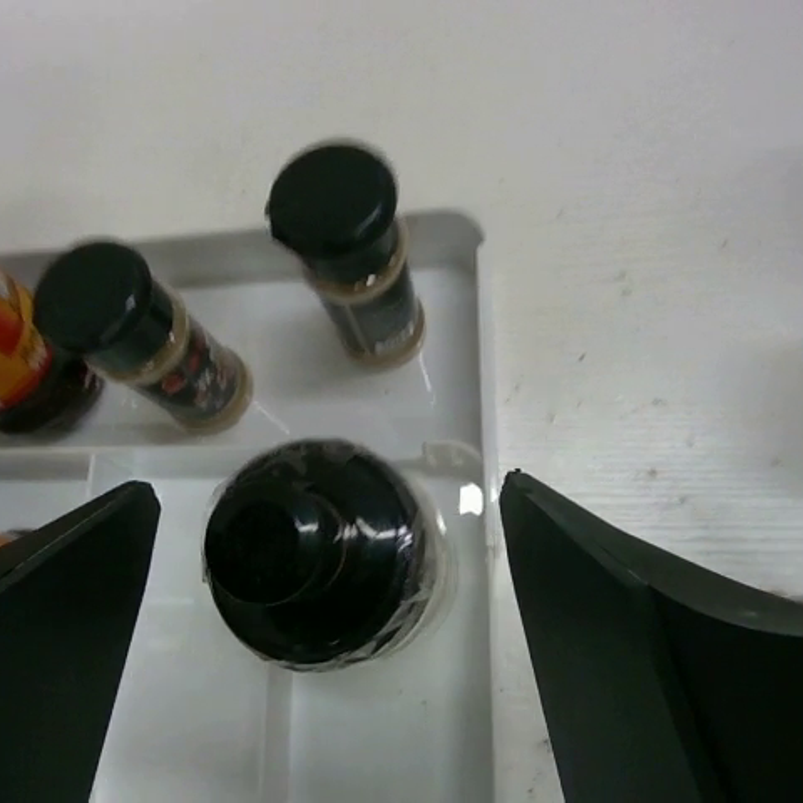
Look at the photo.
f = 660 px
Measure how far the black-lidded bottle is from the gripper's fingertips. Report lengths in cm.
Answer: approx. 2.0 cm
